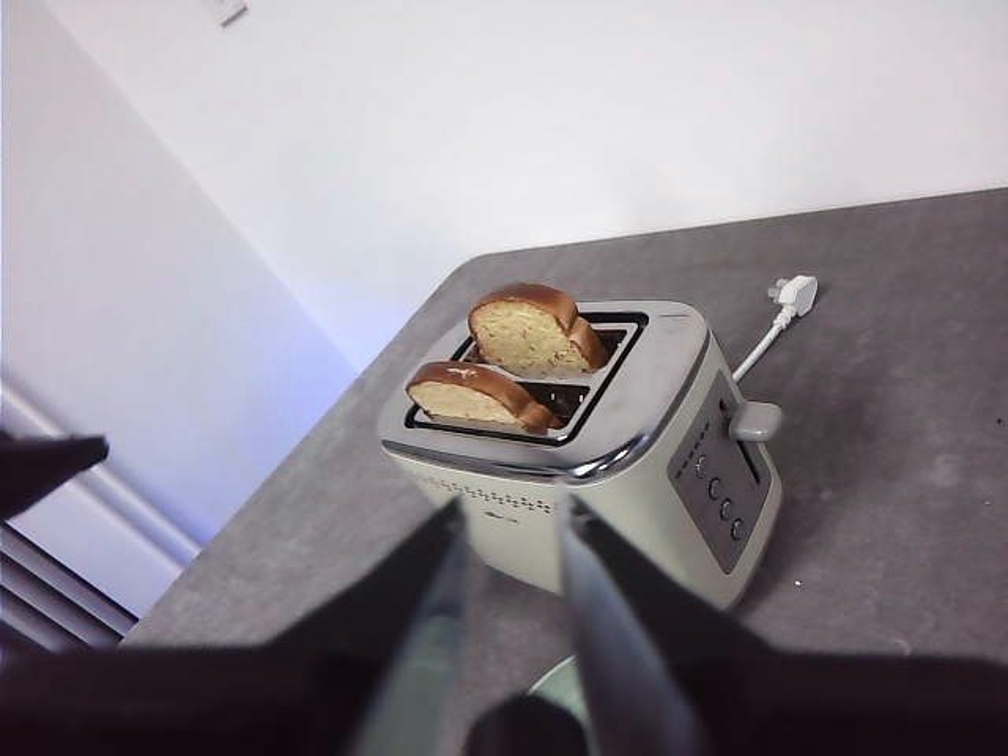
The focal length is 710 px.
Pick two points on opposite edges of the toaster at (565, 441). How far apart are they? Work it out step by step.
Physical size ≈ 28.5 cm
Endpoints: (378, 424), (771, 461)
Size in the image = √((771 − 378)² + (461 − 424)²) = 395 px
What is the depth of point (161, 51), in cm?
125.6
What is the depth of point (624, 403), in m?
0.413
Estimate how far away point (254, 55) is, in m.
1.128
